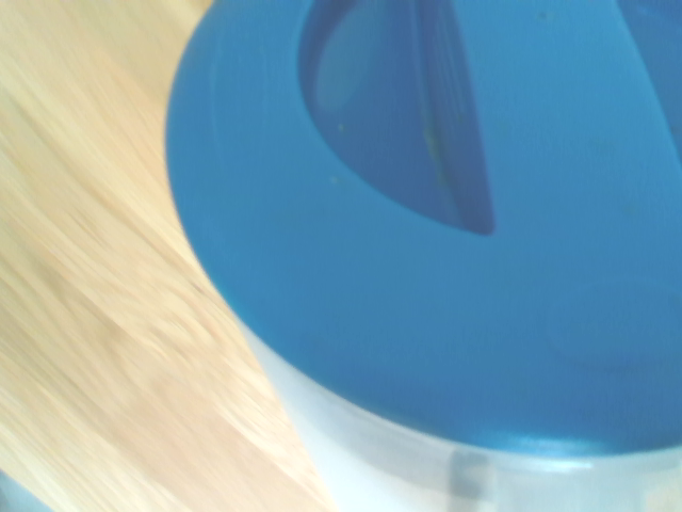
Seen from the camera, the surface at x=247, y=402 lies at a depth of 0.364 metres.
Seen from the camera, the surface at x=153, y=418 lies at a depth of 0.358 metres.
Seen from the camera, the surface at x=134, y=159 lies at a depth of 0.326 metres.
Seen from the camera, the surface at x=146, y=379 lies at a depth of 0.354 metres.
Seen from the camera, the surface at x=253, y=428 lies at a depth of 0.368 metres.
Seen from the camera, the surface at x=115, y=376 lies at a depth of 0.348 metres.
